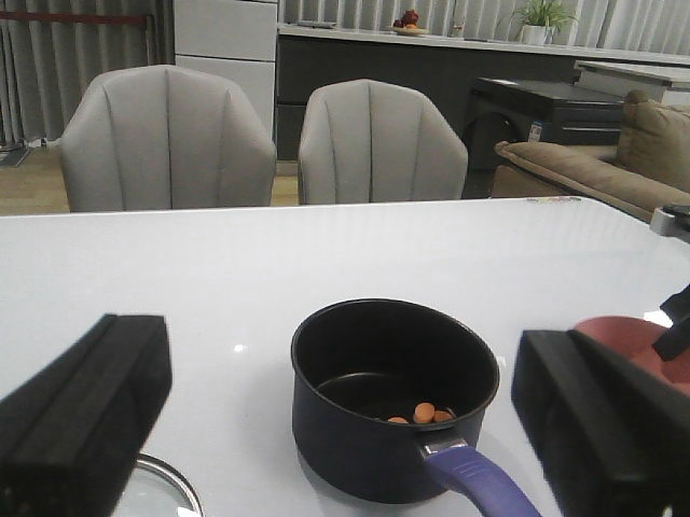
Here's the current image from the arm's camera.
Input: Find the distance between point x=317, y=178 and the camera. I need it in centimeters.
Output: 131.4 centimeters.
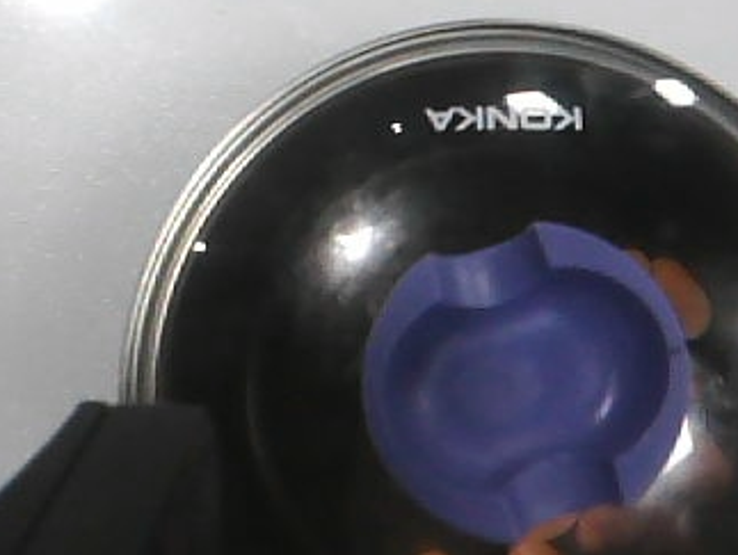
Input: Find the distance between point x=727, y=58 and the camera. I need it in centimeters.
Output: 34.6 centimeters.
